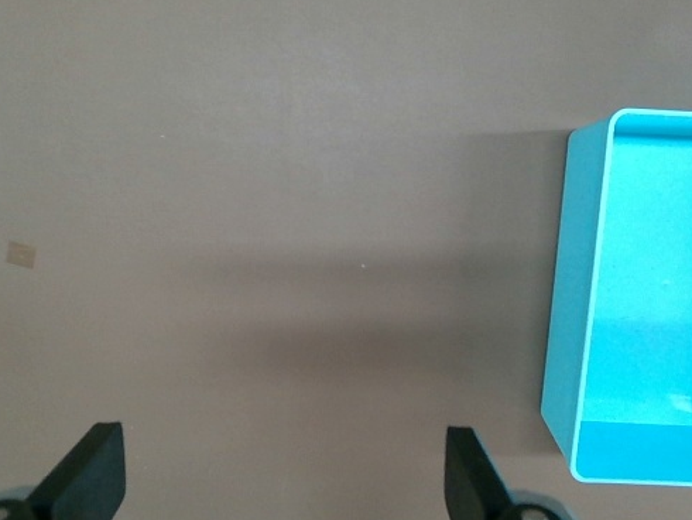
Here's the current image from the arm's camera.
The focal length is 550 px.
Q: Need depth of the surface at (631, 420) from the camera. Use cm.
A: 58.7 cm
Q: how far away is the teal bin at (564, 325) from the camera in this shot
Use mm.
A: 522 mm
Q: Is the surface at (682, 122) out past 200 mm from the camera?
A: yep
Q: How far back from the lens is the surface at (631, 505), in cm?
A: 60.3 cm
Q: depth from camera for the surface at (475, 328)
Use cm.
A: 56.8 cm
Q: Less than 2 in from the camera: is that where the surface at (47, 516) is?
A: nope
